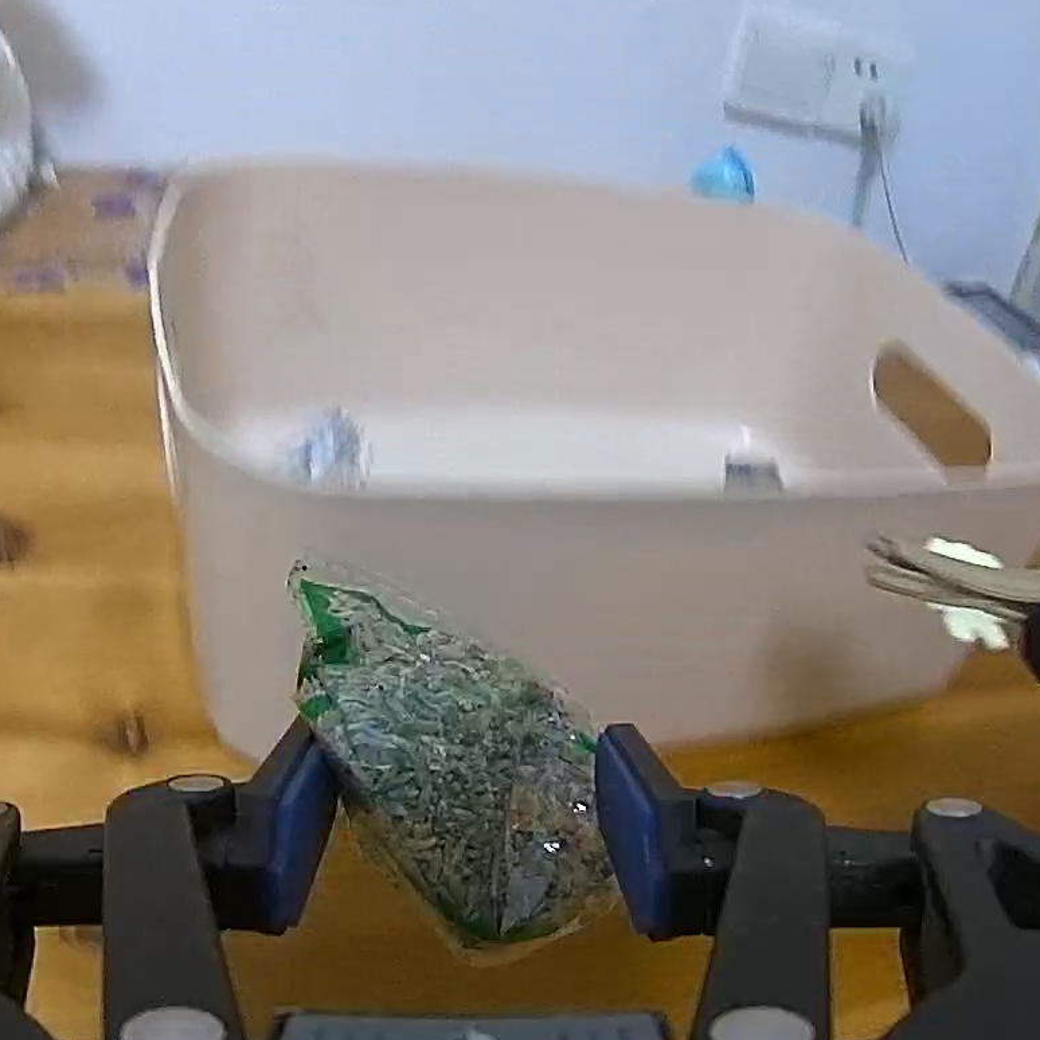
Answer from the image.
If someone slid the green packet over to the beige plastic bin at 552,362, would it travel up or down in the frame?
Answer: up
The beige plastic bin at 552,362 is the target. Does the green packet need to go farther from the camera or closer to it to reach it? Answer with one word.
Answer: farther
